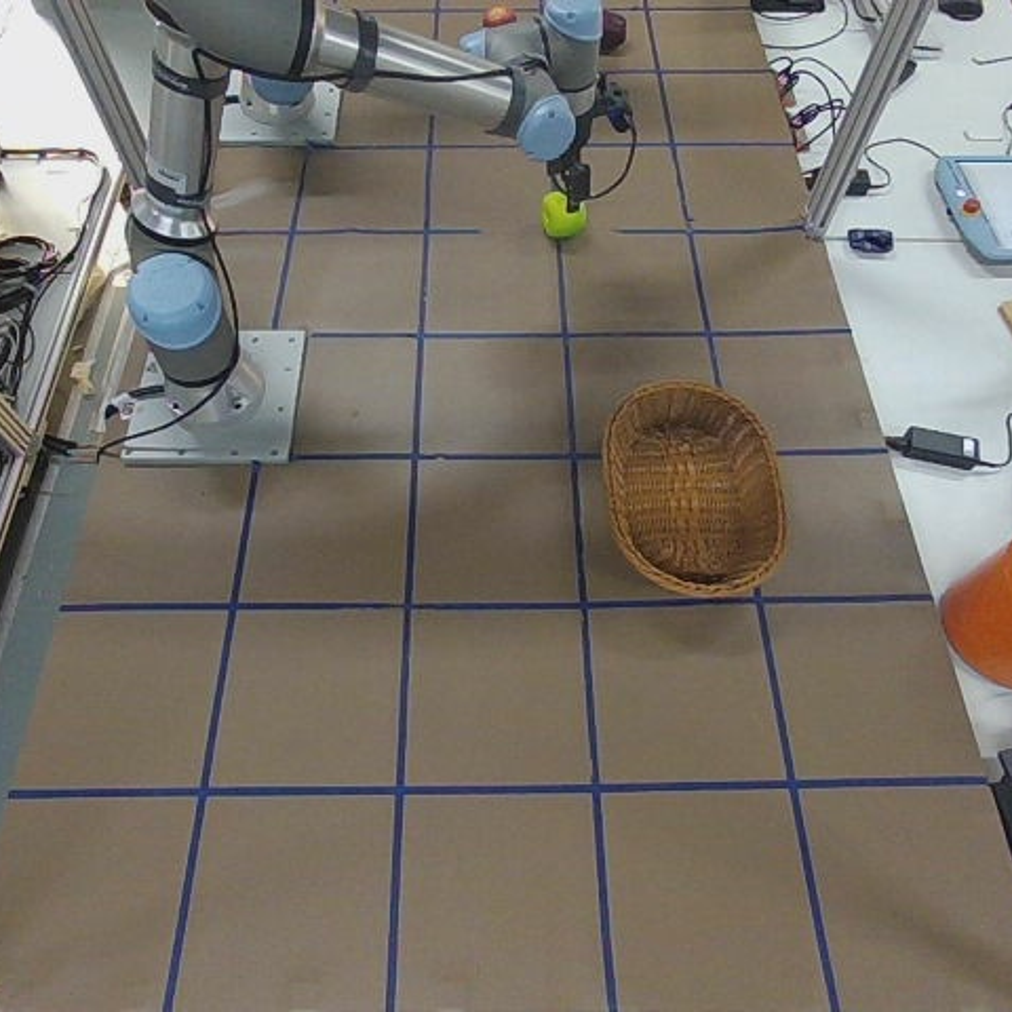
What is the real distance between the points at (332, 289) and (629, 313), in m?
0.514
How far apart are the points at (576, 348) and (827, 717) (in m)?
0.668
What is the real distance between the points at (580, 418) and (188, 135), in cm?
66.1
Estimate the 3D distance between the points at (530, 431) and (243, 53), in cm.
63.0
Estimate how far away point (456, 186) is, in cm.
148.7
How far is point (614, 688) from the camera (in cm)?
100.7
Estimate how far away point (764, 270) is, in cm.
136.9
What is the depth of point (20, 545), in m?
2.012
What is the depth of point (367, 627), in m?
1.052
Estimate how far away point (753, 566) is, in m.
1.024
